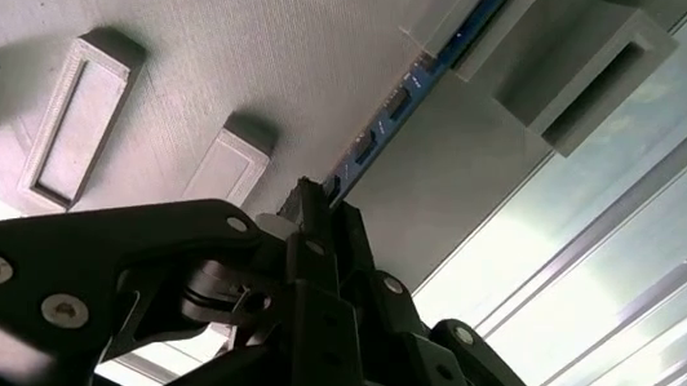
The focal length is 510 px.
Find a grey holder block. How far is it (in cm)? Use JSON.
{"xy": [102, 62], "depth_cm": 14.3}
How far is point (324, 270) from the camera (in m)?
0.114
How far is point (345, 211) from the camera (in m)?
0.152
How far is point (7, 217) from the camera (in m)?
0.198
